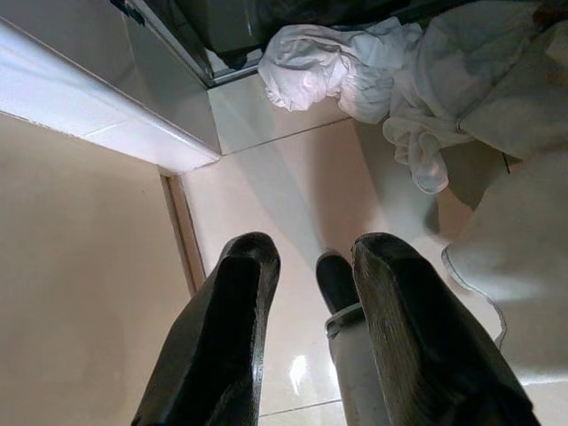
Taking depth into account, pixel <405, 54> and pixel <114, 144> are 45 centimeters apart.
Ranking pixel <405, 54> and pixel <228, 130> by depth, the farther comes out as pixel <228, 130>.
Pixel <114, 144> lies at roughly 45 centimeters from the camera.
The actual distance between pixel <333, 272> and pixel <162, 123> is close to 38 centimeters.
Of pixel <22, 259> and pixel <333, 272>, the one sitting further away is pixel <333, 272>.
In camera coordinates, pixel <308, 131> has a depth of 66 centimeters.
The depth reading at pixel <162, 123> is 44 centimeters.
